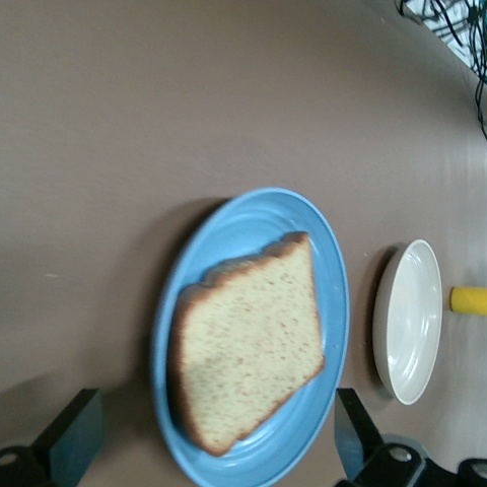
| the blue plate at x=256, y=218 offset left or right of the jaws | right: 18 mm |
| forward gap from the fingertips along the tool axis to the blue plate | 123 mm |
| the blue plate height off gripper centerline, wrist view | up: 73 mm |
| the slice distance along gripper axis | 85 mm |
| the slice lateral offset from jaws | right: 12 mm |
